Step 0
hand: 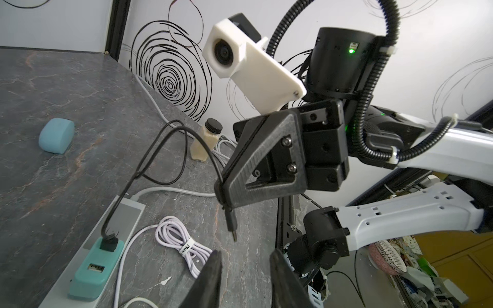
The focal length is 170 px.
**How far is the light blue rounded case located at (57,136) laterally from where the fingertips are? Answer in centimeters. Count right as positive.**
-28.6

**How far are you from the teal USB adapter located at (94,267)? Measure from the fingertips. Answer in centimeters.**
16.7

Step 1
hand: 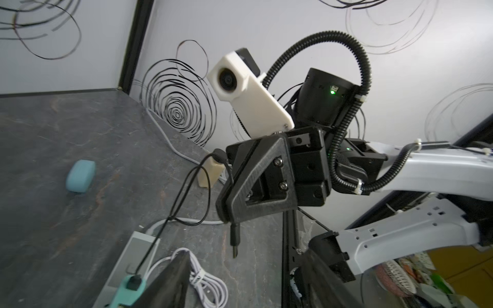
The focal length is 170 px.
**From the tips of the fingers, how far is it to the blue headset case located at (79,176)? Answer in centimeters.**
34.2

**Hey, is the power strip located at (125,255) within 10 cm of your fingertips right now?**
no

